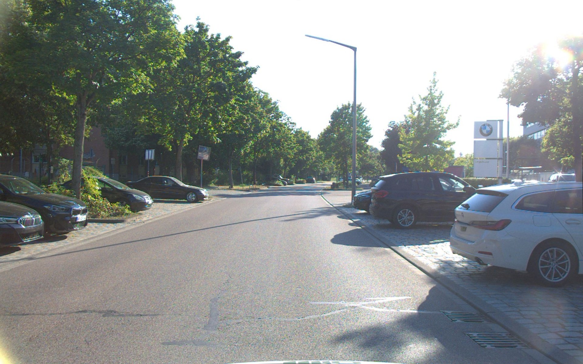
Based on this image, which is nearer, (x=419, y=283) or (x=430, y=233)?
(x=419, y=283)

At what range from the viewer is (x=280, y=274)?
7724mm

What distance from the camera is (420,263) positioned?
351 inches

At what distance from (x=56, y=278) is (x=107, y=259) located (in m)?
1.70

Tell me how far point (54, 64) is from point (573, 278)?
561 inches

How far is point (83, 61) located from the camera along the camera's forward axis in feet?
49.6

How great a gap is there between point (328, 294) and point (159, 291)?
230cm

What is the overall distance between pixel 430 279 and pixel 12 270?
7209 millimetres

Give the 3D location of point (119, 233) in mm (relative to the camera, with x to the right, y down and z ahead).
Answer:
(-5157, 1507, 14272)

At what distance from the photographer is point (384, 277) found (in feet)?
25.2

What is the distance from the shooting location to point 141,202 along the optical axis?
19969mm

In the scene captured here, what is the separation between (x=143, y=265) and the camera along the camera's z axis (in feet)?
28.7

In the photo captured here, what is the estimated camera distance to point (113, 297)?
21.5 ft

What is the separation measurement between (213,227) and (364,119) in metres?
49.9

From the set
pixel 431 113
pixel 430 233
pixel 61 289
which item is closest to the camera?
pixel 61 289

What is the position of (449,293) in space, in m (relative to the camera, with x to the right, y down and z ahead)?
(2.10, 1.50, 6.74)

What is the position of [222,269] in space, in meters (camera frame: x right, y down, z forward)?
(-1.24, 1.45, 8.21)

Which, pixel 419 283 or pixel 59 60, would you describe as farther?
pixel 59 60

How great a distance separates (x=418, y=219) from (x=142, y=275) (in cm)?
986

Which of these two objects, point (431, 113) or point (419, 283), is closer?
point (419, 283)

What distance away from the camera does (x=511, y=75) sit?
19950mm

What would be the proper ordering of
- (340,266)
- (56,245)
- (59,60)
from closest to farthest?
(340,266), (56,245), (59,60)

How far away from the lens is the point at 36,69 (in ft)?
47.0
